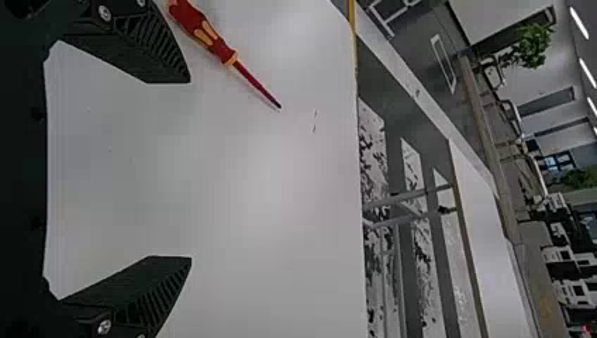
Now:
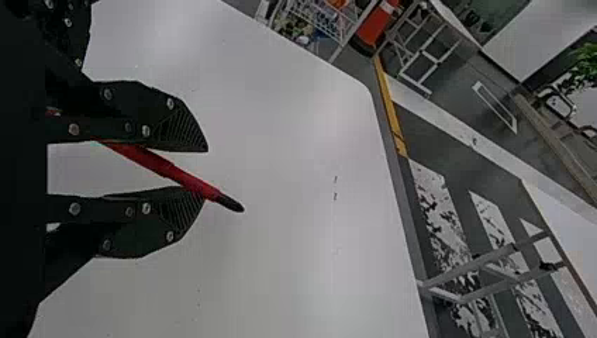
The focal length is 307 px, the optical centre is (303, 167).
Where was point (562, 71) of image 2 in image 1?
[506, 43]
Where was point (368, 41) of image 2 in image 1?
out of view
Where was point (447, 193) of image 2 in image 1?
[382, 136]
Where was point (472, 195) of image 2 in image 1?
[402, 141]
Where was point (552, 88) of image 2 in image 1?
[494, 58]
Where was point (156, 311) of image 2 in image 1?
[181, 204]
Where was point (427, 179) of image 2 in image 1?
[369, 120]
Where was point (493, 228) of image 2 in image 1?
[411, 173]
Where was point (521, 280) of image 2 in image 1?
[421, 217]
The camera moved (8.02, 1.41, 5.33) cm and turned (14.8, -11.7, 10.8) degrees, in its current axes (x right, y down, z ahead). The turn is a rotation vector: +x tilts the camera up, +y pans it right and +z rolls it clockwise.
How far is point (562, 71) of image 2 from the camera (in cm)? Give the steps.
Same point in image 1: (506, 43)
Lens distortion: small
Corrected for the turn = (506, 43) rotated by (-14.8, 11.7, -10.8) degrees = (563, 73)
Parallax in y = 73 - 71 = 2 px, too small to triangulate
Depth ≈ 642.0 cm
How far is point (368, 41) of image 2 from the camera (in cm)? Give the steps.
Same point in image 1: out of view, so can't triangulate
Depth ≈ 353.0 cm
